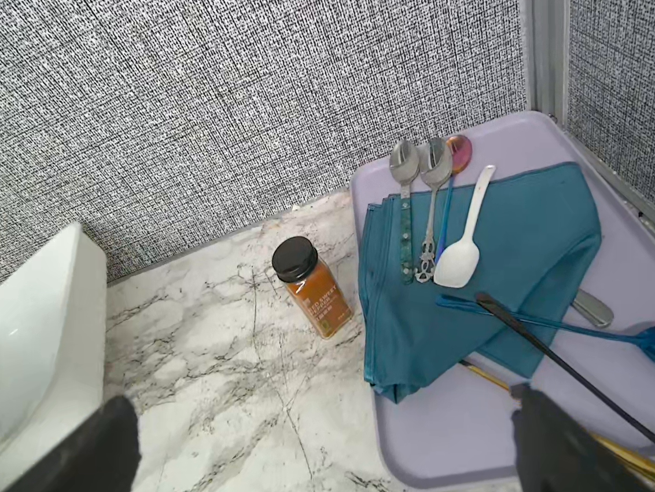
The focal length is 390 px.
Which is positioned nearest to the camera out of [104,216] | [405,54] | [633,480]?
[633,480]

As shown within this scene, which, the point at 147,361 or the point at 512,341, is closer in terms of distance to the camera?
the point at 512,341

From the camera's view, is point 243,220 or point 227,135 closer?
point 227,135

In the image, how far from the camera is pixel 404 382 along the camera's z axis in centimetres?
33.9

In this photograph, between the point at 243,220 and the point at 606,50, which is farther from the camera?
the point at 243,220

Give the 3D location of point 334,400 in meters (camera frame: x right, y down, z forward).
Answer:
(0.007, 0.135, 0.390)

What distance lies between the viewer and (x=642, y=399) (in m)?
0.300

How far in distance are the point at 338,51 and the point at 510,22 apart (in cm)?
23.1

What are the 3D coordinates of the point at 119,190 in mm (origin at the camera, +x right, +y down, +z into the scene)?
(-323, -82, 592)

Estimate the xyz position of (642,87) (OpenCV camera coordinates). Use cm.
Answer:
(32.5, -15.3, 38.9)

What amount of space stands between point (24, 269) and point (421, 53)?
2.095 feet

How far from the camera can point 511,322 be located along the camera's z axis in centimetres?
35.5

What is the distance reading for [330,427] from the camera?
0.376m

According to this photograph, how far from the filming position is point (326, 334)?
1.392 ft

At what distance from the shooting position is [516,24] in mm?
491

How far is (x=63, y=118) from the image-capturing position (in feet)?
1.687

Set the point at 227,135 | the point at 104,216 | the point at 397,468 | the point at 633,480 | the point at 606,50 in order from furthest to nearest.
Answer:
the point at 104,216 > the point at 227,135 > the point at 606,50 > the point at 397,468 > the point at 633,480

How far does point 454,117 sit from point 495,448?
1.350 feet

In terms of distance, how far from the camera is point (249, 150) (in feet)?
1.872

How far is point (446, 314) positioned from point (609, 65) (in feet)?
1.058

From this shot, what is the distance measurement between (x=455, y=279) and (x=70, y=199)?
57.3cm

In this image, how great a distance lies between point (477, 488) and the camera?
30.8cm

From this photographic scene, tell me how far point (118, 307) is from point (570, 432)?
650mm
